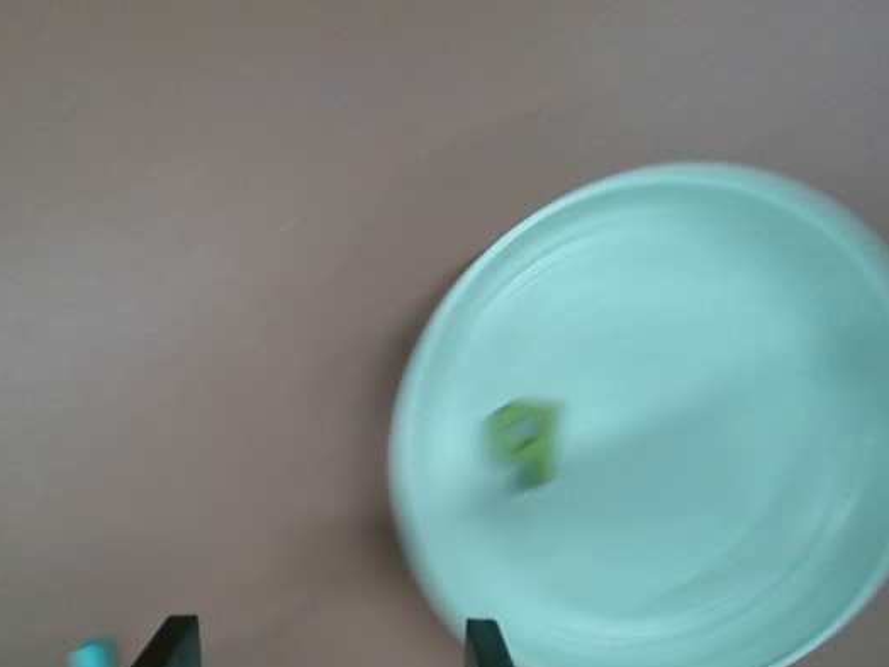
<question>I need to point straight at the blue plate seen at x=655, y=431. How much left/right, how much up/down?</question>
<answer>right: 0.121 m; up: 0.040 m</answer>
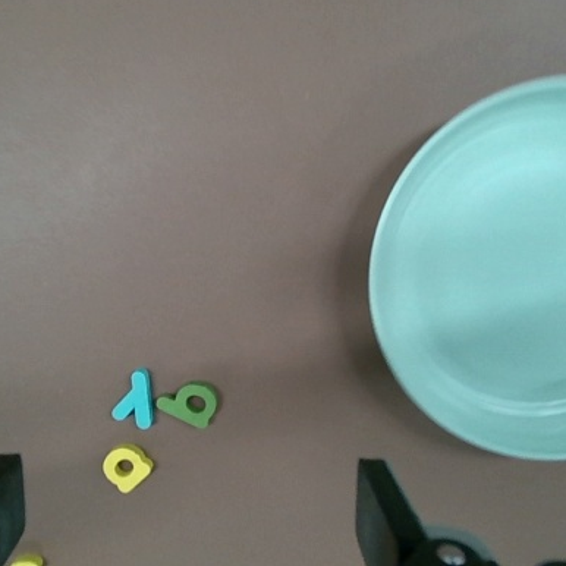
<question>I need to point straight at the blue plate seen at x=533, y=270. How much left/right, how much up/down?</question>
<answer>right: 0.178 m; up: 0.039 m</answer>
